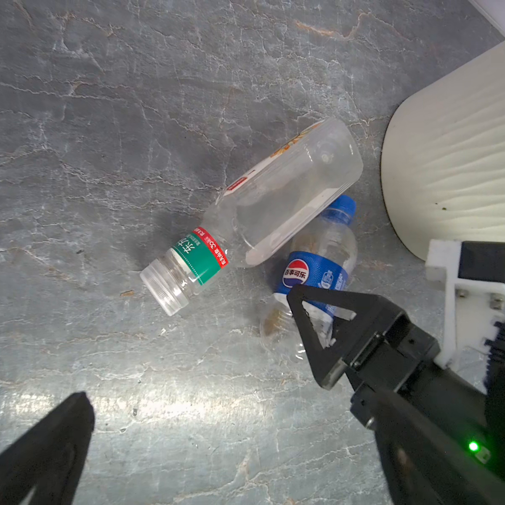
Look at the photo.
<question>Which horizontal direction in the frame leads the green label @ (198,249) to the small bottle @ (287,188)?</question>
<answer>Right.</answer>
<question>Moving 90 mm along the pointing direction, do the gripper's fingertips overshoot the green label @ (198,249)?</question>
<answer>No.</answer>
